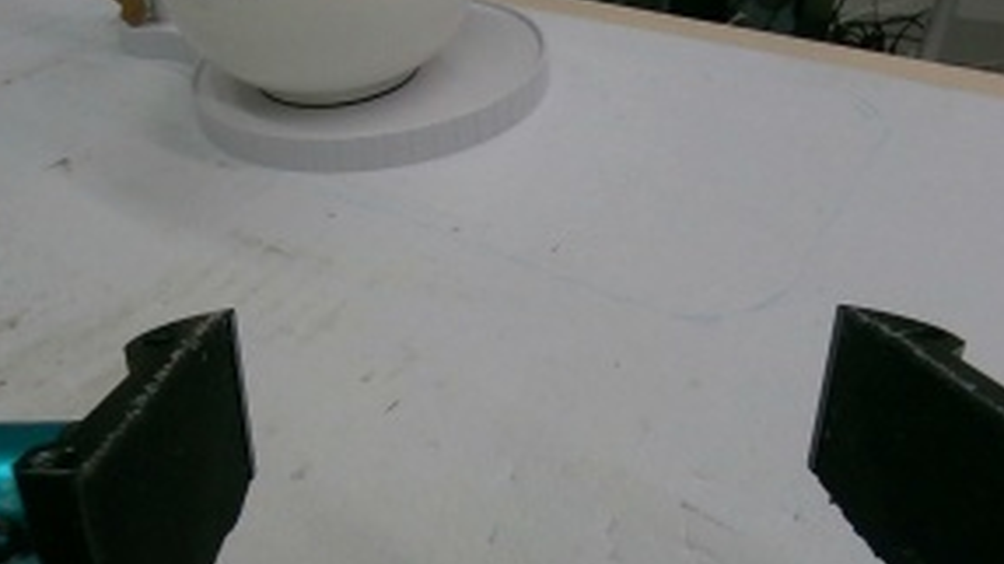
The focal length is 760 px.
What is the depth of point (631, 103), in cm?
33.8
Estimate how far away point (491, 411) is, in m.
0.214
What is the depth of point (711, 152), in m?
0.305
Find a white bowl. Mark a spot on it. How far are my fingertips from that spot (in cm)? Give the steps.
Where the fingertips would meet: pixel (531, 439), depth ≈ 11.2 cm
White bowl: pixel (320, 36), depth ≈ 28.3 cm
Ahead = object depth − fingertip depth = 28.3 − 11.2 = 17.1 cm
Right of the fingertips ≈ -6.5 cm
Down from the fingertips ≈ -14.0 cm
Total distance = √(ahead² + right² + down²) = √(17.1² + (-6.5)² + (-14.0)²) = 23.0 cm
